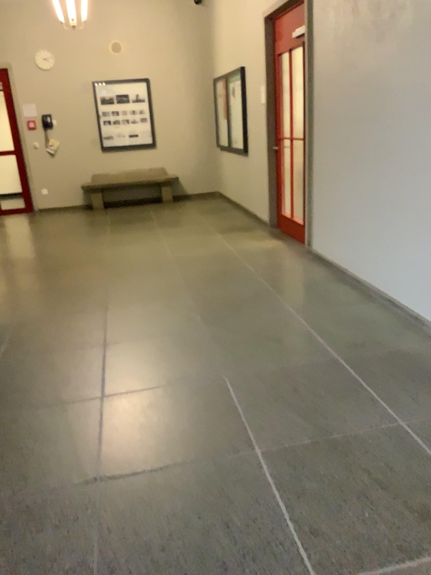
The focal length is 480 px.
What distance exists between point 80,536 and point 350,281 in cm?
299

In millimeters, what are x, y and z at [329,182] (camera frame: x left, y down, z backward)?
(-1034, -888, -4320)

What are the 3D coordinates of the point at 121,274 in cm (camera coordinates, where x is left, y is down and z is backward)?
(91, -7, -470)

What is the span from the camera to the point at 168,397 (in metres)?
2.58

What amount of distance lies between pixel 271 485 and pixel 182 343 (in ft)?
4.57

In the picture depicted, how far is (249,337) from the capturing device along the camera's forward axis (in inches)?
126

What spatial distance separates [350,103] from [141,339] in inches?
94.5

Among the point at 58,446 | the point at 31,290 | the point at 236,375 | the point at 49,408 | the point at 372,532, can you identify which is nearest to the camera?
the point at 372,532

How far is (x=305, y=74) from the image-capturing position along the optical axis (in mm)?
4547

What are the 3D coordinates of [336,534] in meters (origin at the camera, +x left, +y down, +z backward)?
(-0.42, 0.88, -1.67)

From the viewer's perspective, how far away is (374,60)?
3.34 meters

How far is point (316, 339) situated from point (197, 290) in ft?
4.37

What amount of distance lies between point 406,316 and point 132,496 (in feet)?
7.25

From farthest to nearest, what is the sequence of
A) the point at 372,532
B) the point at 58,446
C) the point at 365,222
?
1. the point at 365,222
2. the point at 58,446
3. the point at 372,532

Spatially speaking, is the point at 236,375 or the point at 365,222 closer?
the point at 236,375

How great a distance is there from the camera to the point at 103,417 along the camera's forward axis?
2441 millimetres

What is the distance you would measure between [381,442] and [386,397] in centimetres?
37

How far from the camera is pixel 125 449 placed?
7.21ft

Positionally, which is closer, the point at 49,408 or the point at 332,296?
the point at 49,408

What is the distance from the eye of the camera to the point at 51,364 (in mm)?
3037

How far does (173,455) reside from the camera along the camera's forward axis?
2.13 m

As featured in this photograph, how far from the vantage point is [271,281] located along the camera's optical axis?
14.0 ft
